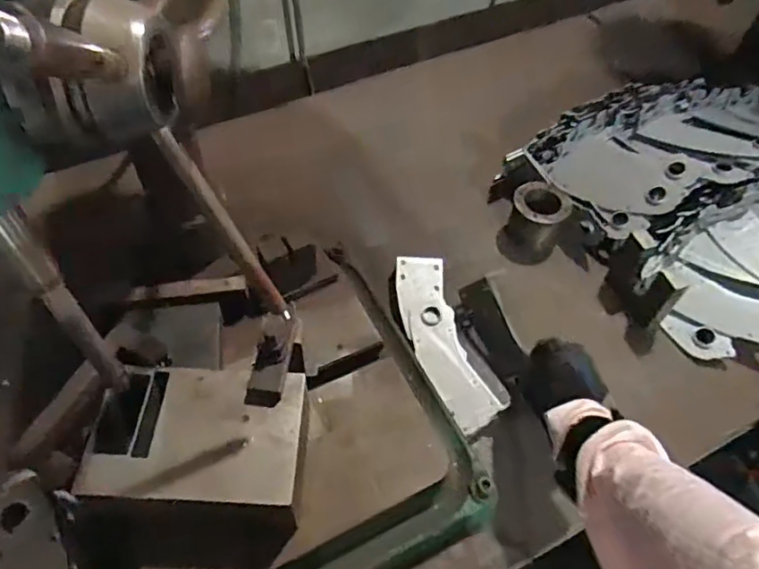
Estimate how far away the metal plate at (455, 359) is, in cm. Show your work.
Edges: (402, 256), (487, 426)
True span ≈ 23.7 cm
Span in pixels = √((487 − 402)² + (426 − 256)²) = 190 px
Focal length ≈ 560 px
Distance = focal length × true span / span in pixels = 560 × 23.7 / 190 = 69.9 cm
